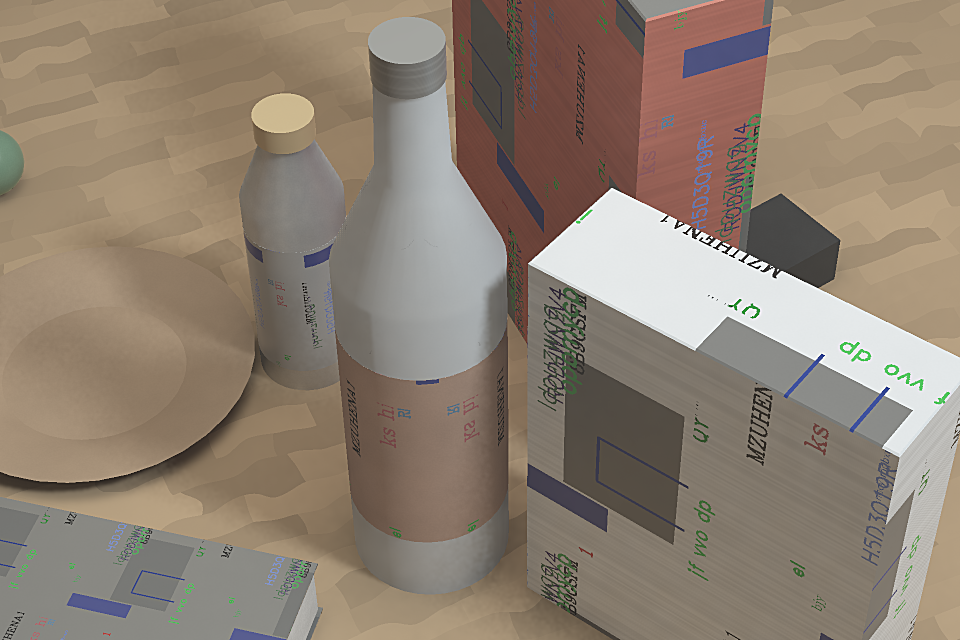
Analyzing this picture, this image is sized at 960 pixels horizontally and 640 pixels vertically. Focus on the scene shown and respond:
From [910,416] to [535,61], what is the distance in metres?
0.276

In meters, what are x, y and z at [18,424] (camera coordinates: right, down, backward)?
(-0.239, 0.054, -1.019)

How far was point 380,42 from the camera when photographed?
758 mm

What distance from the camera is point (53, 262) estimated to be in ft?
3.586

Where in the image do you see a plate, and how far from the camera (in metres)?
[114,361], 1.052 metres

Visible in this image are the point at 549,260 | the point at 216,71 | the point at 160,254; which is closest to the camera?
the point at 549,260

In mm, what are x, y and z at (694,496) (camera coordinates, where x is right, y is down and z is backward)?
(89, 73, -815)

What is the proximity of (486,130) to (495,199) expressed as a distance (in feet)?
0.132

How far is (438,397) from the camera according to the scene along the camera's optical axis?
847 mm

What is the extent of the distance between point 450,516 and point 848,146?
0.405m

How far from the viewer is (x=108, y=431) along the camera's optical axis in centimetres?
101.6

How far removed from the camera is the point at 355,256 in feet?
2.675

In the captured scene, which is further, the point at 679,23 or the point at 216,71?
the point at 216,71

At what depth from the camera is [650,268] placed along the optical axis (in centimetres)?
79.1

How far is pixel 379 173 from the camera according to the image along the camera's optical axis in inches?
31.30

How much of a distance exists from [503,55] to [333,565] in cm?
26.1

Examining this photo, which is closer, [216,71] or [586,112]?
[586,112]

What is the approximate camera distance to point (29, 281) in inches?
42.69
